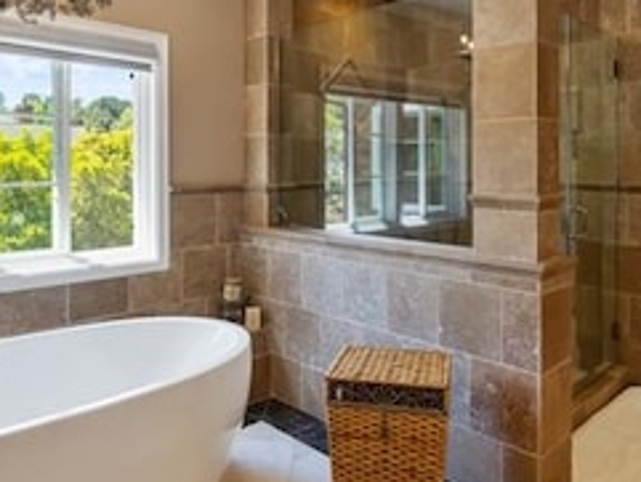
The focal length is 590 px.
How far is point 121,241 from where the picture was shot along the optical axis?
9.83 feet

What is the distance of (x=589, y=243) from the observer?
3.02m

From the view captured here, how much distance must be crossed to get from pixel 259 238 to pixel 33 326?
1.10m

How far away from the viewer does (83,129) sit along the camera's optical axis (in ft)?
9.22

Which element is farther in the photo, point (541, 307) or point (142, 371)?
point (142, 371)

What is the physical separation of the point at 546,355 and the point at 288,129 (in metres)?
1.82

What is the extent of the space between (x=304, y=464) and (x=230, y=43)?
82.6 inches

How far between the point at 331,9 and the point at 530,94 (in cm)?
196

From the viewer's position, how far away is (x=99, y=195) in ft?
9.52

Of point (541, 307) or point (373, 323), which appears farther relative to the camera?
point (373, 323)

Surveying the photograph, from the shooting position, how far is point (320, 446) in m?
2.80

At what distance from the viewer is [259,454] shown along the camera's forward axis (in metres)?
2.74

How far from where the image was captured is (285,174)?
3251mm

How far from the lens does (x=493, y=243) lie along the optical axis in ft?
7.04

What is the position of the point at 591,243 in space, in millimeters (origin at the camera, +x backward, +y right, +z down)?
(-3051, 1442, -13)

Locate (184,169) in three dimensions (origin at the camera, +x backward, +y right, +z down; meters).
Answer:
(-3.06, -0.68, -0.40)

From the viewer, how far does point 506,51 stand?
6.54 feet

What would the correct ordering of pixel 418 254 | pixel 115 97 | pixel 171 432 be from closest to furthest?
pixel 171 432 → pixel 418 254 → pixel 115 97

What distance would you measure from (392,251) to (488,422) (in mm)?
739

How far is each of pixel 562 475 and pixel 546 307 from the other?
2.21 feet

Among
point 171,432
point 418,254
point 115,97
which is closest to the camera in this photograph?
point 171,432

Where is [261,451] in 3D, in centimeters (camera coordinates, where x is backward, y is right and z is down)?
(-276, -24, 88)

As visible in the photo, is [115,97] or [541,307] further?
[115,97]
